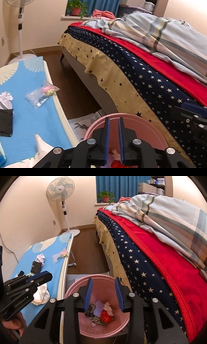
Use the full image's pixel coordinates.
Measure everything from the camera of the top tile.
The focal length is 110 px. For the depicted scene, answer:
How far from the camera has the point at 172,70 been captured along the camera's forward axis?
0.309 meters

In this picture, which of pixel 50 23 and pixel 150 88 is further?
pixel 50 23

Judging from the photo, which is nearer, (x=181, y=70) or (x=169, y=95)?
(x=169, y=95)

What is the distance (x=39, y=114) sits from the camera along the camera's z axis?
0.234 m

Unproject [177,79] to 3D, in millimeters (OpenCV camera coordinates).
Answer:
(213, -16, 264)

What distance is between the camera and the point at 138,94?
34.0 cm

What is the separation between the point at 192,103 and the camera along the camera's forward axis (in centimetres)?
20.8

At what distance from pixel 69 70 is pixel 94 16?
3.621ft

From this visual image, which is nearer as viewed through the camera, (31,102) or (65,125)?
(65,125)

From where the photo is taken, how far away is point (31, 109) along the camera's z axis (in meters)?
0.243

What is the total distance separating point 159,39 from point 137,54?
0.142 metres

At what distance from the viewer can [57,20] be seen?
1.189 meters

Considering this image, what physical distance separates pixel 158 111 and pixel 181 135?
0.351 feet

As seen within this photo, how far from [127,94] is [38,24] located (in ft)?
4.617

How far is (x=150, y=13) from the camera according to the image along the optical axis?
1907mm

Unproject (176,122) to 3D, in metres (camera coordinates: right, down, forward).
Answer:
(0.204, 0.106, 0.243)

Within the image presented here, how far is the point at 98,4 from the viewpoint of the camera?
181.8 cm
